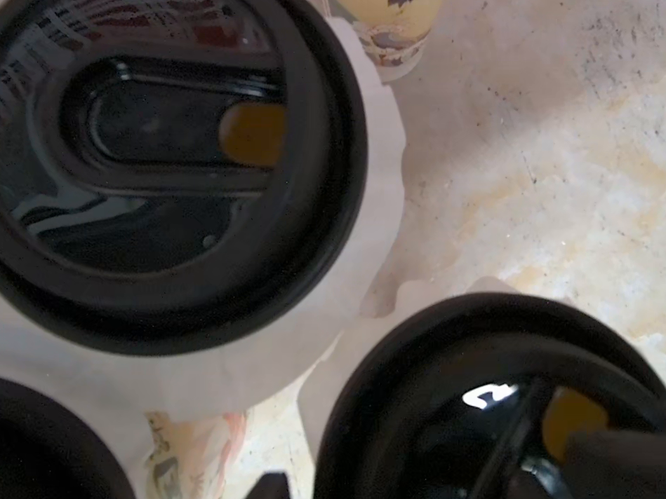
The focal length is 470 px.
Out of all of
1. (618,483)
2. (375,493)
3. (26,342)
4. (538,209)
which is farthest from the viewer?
(538,209)

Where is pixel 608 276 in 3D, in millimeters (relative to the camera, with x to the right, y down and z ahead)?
(170, 16, 274)

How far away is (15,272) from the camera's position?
0.345 ft

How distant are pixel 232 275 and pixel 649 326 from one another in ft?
0.917

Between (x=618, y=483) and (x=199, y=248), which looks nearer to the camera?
(x=618, y=483)

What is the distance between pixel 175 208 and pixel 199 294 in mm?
16

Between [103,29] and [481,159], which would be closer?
[103,29]

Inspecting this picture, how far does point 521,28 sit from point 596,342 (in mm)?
256

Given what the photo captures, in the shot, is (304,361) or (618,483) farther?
(304,361)

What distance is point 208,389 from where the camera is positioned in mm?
111

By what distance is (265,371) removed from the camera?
112 millimetres

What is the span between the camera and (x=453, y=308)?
0.103 m

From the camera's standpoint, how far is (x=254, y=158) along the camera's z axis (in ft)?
0.325

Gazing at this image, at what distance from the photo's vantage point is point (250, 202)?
0.093 m

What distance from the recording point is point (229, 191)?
3.72 inches

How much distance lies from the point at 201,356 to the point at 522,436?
0.224ft

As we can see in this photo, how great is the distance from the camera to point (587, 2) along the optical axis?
29.1cm

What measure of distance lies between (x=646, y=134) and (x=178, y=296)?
30.8 cm

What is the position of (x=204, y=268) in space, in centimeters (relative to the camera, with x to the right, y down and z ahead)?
(-2.4, 0.3, 9.4)

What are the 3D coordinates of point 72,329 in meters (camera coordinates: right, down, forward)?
(-0.052, 0.015, 0.105)

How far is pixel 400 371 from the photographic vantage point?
0.333 ft

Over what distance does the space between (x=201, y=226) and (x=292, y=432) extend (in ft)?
0.681

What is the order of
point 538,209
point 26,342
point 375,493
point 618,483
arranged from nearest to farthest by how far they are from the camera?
point 618,483
point 375,493
point 26,342
point 538,209
